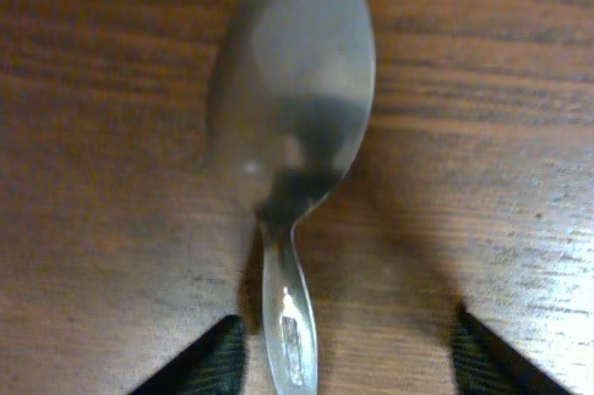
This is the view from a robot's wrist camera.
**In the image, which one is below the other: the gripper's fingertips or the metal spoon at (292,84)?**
the gripper's fingertips

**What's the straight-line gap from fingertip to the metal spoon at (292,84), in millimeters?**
60 mm

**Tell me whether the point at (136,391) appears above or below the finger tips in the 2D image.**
below

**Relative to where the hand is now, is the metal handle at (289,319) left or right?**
left

